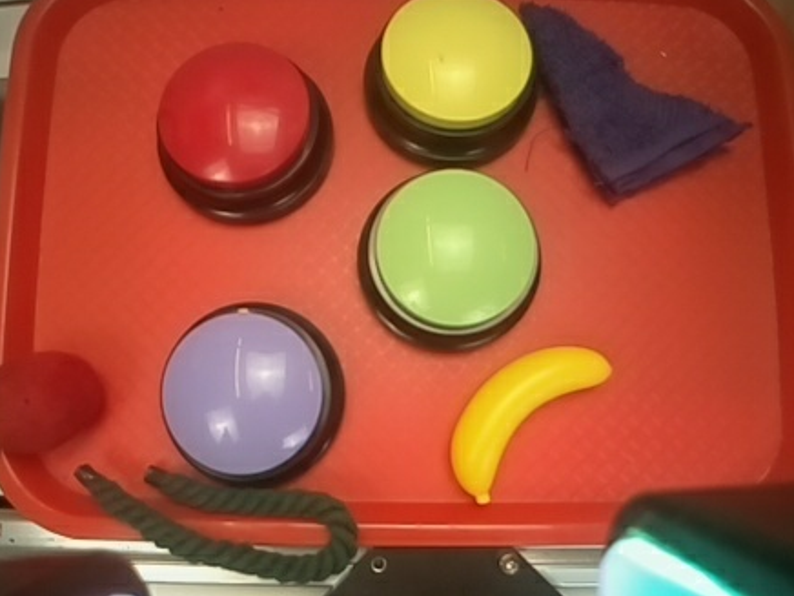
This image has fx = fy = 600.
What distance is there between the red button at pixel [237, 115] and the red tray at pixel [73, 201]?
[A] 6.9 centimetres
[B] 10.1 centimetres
[B] 10.1 centimetres
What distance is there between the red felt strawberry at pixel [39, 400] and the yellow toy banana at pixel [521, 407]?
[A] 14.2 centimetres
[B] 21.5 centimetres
[B] 21.5 centimetres
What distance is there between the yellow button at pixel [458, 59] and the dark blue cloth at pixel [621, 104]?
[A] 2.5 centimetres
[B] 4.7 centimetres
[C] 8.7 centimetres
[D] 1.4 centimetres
[C] 8.7 centimetres
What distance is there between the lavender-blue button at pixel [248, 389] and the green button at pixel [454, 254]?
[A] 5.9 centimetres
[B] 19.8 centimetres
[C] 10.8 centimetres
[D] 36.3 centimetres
[C] 10.8 centimetres
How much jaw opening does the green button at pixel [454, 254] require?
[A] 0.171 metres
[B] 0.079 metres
[B] 0.079 metres
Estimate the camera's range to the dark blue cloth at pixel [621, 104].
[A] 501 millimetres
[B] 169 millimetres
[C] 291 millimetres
[C] 291 millimetres
